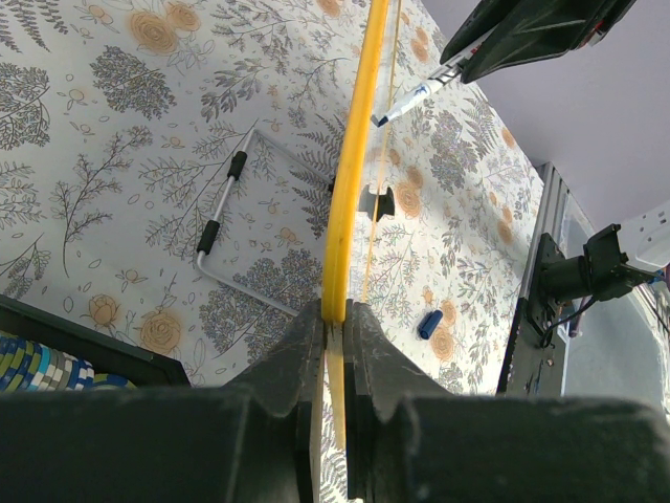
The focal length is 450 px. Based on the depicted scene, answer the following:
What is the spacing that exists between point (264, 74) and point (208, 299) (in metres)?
0.239

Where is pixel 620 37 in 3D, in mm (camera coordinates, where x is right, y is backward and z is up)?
(463, -714, 347)

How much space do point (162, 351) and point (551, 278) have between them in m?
0.588

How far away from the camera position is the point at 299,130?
0.457 metres

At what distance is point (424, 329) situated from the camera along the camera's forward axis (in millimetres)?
478

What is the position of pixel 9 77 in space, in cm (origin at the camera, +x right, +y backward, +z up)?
(-21.2, -29.8, 11.4)

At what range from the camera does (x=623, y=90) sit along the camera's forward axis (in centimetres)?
76.2

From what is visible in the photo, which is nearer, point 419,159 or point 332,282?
point 332,282

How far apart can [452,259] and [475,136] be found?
258mm

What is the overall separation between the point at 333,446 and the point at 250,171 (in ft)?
1.033

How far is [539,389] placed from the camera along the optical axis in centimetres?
60.0

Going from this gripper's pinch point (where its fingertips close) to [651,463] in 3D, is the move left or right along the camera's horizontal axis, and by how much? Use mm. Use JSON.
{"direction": "right", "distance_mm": 21}

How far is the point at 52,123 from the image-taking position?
30.6 cm

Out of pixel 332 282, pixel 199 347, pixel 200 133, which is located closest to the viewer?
pixel 332 282

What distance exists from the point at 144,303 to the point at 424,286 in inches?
12.13

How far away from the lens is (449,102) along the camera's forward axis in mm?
696

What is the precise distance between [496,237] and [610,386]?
36.1cm

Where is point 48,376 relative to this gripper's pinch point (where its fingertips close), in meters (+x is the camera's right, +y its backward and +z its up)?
(-0.132, -0.056, -0.036)

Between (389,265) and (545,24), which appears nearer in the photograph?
(545,24)

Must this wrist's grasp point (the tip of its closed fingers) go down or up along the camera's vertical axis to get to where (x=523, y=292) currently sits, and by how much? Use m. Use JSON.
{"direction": "down", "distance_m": 0.041}

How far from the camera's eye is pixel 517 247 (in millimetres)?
693

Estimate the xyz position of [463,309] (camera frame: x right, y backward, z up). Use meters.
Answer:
(0.157, -0.546, -0.071)

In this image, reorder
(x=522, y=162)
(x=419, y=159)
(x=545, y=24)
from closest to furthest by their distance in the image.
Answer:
(x=545, y=24) < (x=419, y=159) < (x=522, y=162)

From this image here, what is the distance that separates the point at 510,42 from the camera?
251 mm

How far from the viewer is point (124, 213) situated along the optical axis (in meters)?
0.317

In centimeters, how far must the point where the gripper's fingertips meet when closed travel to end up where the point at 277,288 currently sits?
23.8

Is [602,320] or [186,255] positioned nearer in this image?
[186,255]
